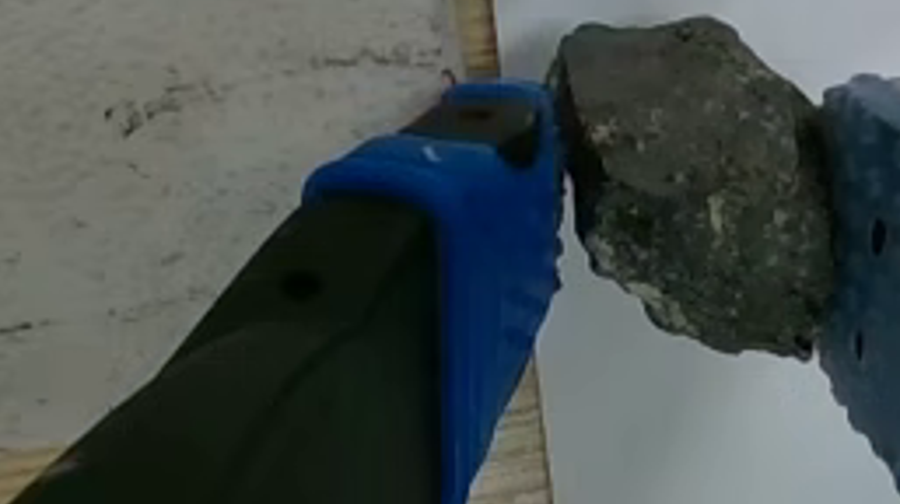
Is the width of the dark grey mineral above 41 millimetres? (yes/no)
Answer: No
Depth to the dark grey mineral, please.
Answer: 120 millimetres
